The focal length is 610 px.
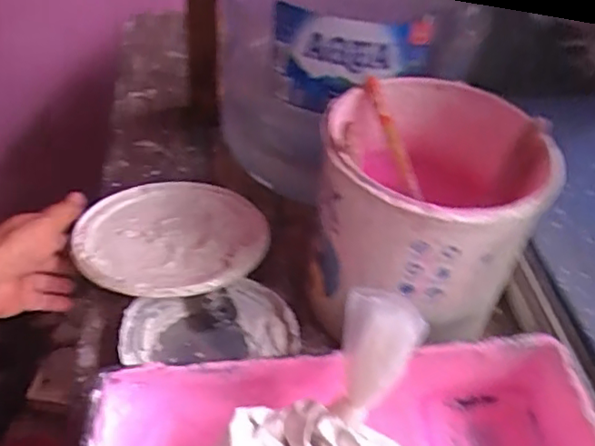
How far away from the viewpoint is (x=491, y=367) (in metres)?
0.470

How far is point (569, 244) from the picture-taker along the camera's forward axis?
23.56 inches

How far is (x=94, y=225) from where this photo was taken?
1.952ft

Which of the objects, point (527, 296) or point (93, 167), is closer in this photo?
point (527, 296)

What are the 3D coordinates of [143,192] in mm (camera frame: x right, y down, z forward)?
(-161, -32, 635)

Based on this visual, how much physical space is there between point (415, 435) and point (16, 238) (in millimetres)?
333

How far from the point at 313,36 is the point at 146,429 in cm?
34.5

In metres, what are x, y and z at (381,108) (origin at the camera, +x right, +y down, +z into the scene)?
(0.072, -0.099, 0.524)

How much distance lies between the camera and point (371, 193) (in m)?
0.422

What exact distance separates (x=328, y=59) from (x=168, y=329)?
0.279 metres

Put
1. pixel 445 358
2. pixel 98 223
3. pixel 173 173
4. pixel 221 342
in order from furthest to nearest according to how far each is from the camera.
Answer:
pixel 173 173 → pixel 98 223 → pixel 221 342 → pixel 445 358

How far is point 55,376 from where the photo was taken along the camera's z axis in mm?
1173

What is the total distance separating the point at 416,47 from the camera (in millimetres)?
513

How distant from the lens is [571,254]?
0.586 m

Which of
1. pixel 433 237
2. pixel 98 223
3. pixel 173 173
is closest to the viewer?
pixel 433 237

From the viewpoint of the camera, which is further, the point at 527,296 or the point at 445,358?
the point at 527,296

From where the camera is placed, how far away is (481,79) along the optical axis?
26.41 inches

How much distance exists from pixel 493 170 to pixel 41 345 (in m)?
0.976

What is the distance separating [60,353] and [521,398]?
949 millimetres

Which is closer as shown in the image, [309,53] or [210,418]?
[210,418]

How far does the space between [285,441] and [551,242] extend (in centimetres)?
33.9

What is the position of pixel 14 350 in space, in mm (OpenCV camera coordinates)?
(-543, 245, 1167)

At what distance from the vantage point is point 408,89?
51.8 centimetres
